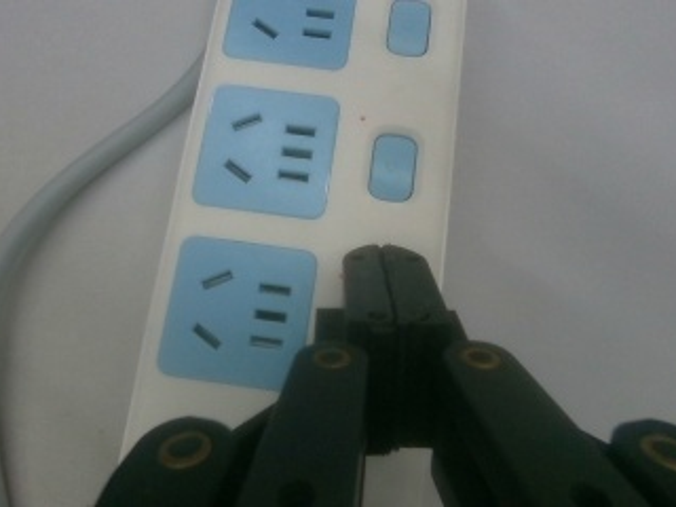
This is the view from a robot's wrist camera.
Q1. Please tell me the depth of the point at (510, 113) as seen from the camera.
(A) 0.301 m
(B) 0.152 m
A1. (B)

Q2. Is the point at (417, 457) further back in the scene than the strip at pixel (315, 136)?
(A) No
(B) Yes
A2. (A)

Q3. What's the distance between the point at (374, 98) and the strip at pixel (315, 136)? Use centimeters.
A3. 1.9 cm.

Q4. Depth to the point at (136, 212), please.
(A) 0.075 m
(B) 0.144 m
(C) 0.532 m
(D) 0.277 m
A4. (B)

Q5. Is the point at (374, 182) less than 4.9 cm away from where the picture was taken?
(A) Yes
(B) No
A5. (B)

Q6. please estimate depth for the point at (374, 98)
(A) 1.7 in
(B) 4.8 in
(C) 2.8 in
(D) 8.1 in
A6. (B)

